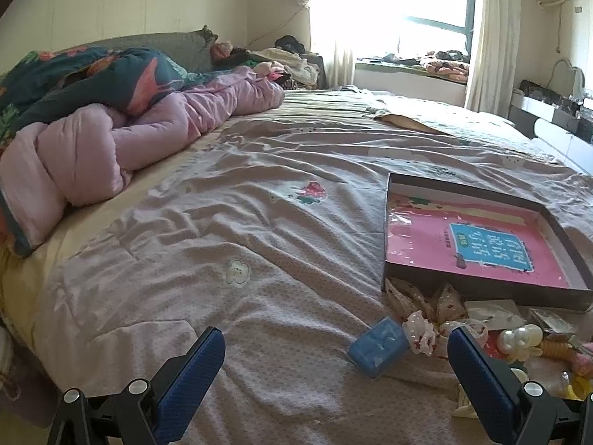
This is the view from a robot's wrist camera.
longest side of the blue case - 4.5 centimetres
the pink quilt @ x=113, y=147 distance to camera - 41.1 centimetres
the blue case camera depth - 18.9 centimetres
